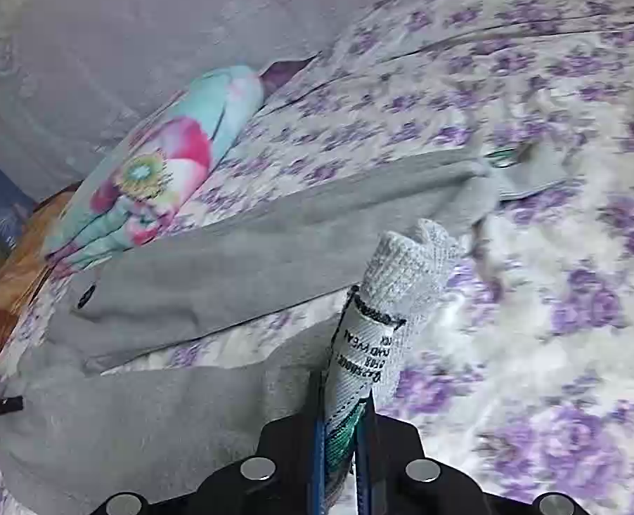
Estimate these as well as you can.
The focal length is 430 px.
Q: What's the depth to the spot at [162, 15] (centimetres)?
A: Roughly 79.0 centimetres from the viewpoint.
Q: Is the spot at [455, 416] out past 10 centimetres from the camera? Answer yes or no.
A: yes
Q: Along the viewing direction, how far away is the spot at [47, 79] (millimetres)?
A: The spot at [47, 79] sits about 907 millimetres away.
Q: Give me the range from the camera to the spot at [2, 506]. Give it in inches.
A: Looks like 12.5 inches.
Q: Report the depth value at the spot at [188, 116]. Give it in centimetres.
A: 71.0 centimetres.
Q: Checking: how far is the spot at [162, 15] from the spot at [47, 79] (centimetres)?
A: Best guess: 39.2 centimetres.
